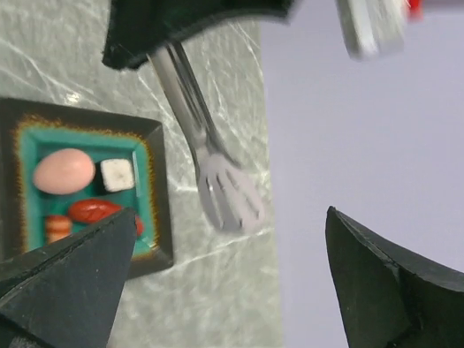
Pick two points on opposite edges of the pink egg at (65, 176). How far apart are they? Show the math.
True span ≈ 4.4 cm
Opposite edges: (54, 153), (73, 192)
Span in the image = √((73 − 54)² + (192 − 153)²) = 43 px
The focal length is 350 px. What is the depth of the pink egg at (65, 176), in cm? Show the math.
Distance = focal length × true span ÷ span in the image = 350 × 4.4 ÷ 43 = 35.8 cm
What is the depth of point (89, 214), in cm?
38.5
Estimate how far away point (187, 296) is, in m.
0.518
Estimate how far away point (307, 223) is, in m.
0.694
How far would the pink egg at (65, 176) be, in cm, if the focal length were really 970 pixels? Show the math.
Distance = focal length × true span ÷ span in the image = 970 × 4.4 ÷ 43 = 99.3 cm
